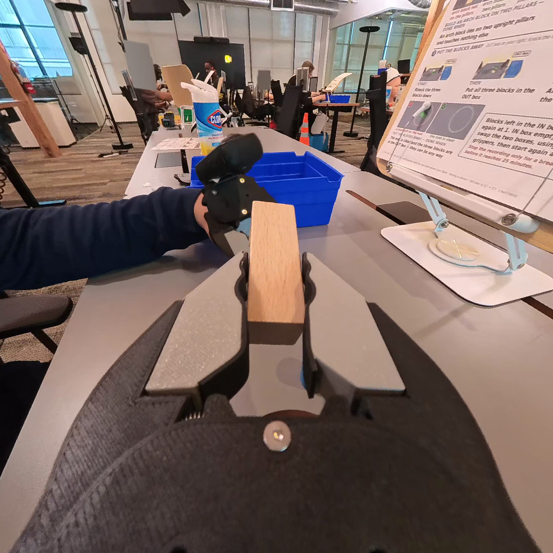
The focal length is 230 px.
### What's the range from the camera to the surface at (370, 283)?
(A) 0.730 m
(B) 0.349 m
B

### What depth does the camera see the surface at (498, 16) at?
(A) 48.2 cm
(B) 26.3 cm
B

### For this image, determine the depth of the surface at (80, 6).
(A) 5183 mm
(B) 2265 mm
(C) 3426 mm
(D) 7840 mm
C

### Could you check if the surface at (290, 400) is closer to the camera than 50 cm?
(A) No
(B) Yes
B

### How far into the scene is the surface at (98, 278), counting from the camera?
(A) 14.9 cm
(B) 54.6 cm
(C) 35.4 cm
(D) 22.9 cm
C

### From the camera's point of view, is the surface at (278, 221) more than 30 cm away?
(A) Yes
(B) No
B

